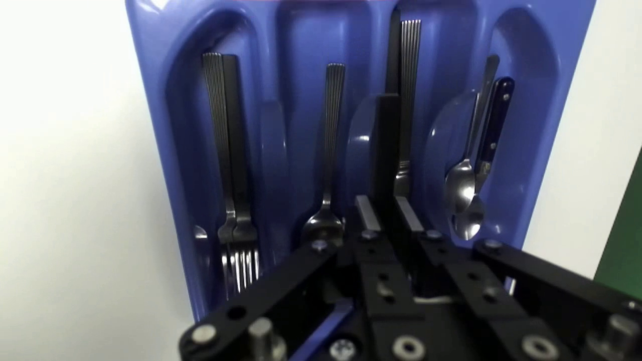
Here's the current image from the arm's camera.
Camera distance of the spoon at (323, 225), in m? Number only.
0.295
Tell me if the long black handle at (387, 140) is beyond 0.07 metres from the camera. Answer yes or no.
yes
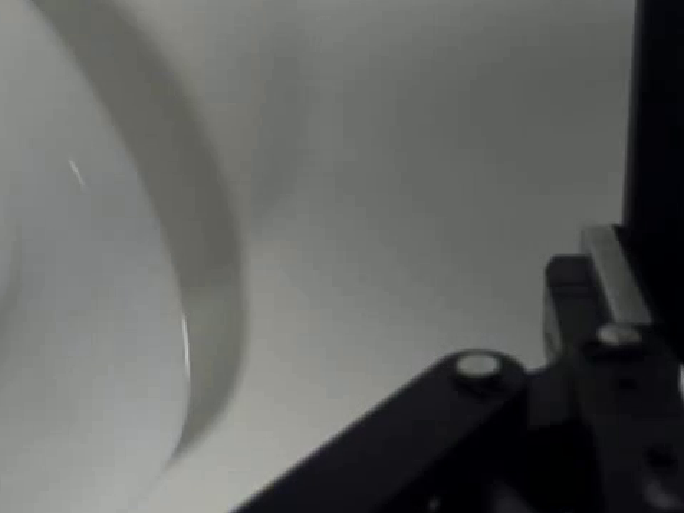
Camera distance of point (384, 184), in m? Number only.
0.282
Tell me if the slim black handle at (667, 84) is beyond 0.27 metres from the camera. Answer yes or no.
no
